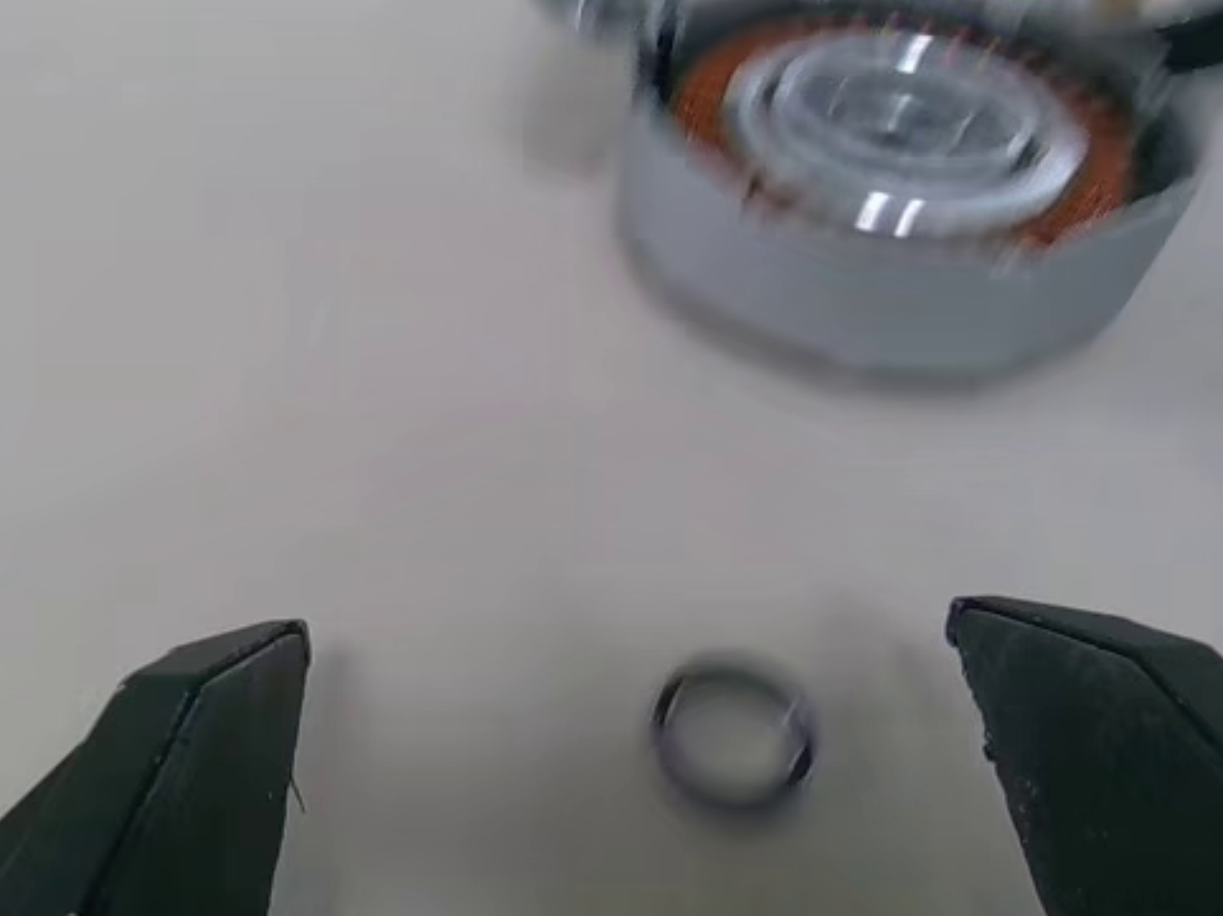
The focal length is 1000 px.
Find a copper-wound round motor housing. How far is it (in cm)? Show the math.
Position in the image: (886, 178)
Edge pixels: (636, 112), (1159, 250)
Size in pixels = sqrt((1159 - 636)^2 + (250 - 112)^2) = 541 px
Real size: about 8.5 cm
Depth = focal length * real size / size in pixels = 1000 * 8.5 / 541 = 15.7 cm
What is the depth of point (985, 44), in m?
0.187
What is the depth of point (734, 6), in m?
0.183
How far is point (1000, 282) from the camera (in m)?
0.141
